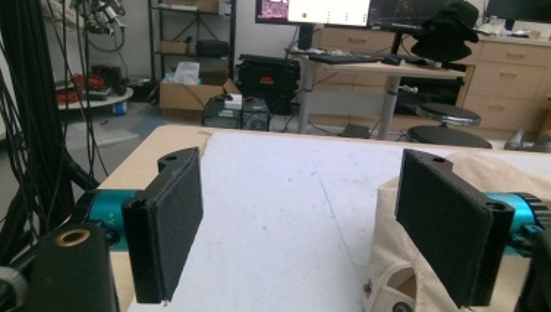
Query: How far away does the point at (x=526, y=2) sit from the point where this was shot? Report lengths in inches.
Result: Maybe 112 inches.
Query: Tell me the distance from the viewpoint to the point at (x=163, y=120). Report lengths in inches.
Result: About 97 inches from the camera.
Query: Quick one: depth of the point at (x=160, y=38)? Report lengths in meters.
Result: I'd estimate 3.04 meters.
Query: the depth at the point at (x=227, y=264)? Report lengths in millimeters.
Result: Depth: 214 millimeters.
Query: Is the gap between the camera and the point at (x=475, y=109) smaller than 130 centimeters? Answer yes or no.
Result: no
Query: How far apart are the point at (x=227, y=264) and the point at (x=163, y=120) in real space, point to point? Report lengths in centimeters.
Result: The distance is about 244 centimeters.
